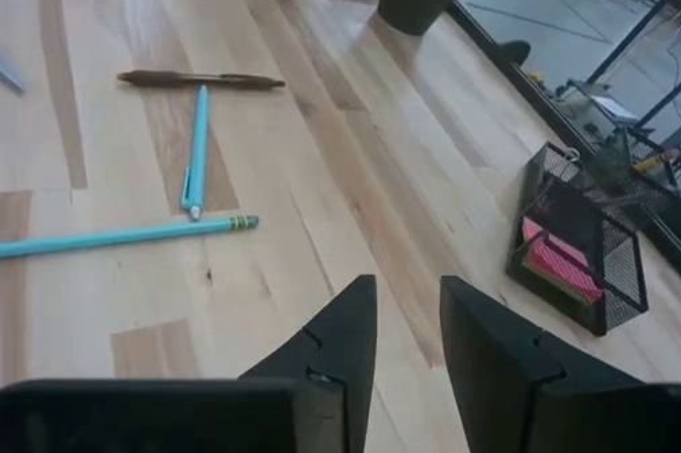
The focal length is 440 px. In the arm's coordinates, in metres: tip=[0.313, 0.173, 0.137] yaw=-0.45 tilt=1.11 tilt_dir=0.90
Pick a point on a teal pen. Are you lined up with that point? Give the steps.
Teal pen: pixel (194, 178)
Spot straight below the gripper: (256, 439)
Error right in the picture: about -0.071 m
Error up in the picture: about 0.158 m
Picture right, in the arm's axes = (cos(yaw), sin(yaw)) = (cos(-0.45), sin(-0.45)) = (0.900, -0.435)
Picture up, in the arm's axes = (-sin(yaw), cos(yaw)) = (0.435, 0.900)
Move = error right * picture right + error up * picture up = -0.071 * (0.900, -0.435) + 0.158 * (0.435, 0.900) = (0.005, 0.173) m
Target = tip + move = (0.313, 0.173) + (0.005, 0.173) = (0.318, 0.346) m
Length of the move = sqrt(0.005^2 + 0.173^2) = 0.173 m
Lined up (within 0.02 m)? 0.173 >= 0.02, so no
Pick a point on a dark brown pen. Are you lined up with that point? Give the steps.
Dark brown pen: pixel (140, 78)
Spot straight below the gripper: (256, 439)
Error right in the picture: about -0.135 m
Error up in the picture: about 0.247 m
Picture right, in the arm's axes = (cos(yaw), sin(yaw)) = (cos(-0.45), sin(-0.45)) = (0.900, -0.435)
Picture up, in the arm's axes = (-sin(yaw), cos(yaw)) = (0.435, 0.900)
Move = error right * picture right + error up * picture up = -0.135 * (0.900, -0.435) + 0.247 * (0.435, 0.900) = (-0.014, 0.281) m
Target = tip + move = (0.313, 0.173) + (-0.014, 0.281) = (0.299, 0.454) m
Length of the move = sqrt((-0.014)^2 + 0.281^2) = 0.281 m
Lined up (within 0.02 m)? 0.281 >= 0.02, so no
